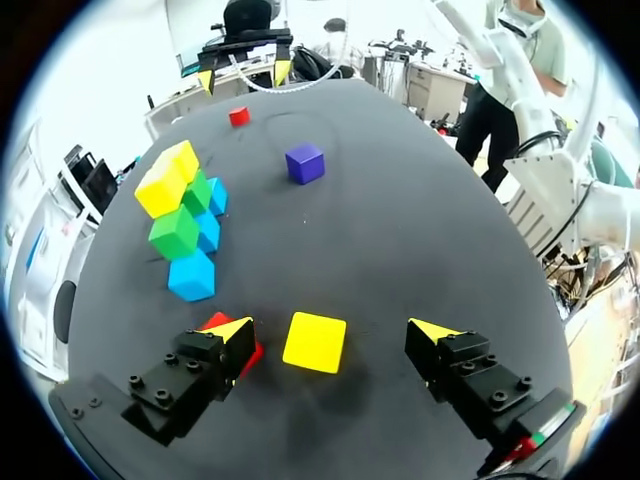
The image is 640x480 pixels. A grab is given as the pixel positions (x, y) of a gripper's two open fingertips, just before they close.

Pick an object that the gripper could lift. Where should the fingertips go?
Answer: [[285, 180], [325, 159]]

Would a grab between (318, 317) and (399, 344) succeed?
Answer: No

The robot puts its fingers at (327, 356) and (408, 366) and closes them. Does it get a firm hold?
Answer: No

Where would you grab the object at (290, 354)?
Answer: [[279, 337], [359, 353]]

